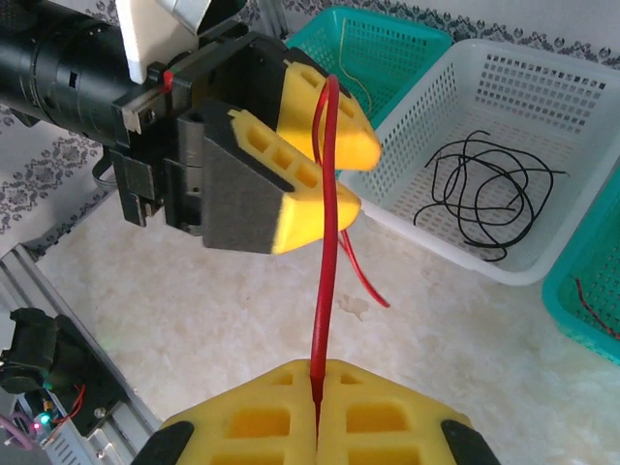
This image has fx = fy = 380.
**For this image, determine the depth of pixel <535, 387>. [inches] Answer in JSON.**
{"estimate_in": 16.7}

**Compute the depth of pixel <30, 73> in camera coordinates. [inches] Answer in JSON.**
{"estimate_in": 6.5}

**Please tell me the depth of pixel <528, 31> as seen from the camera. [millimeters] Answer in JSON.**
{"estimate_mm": 566}

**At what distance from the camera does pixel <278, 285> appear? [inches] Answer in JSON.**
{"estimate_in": 22.0}

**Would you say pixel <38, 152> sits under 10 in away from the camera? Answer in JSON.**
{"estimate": false}

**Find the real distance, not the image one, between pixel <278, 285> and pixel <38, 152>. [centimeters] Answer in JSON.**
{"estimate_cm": 50.3}

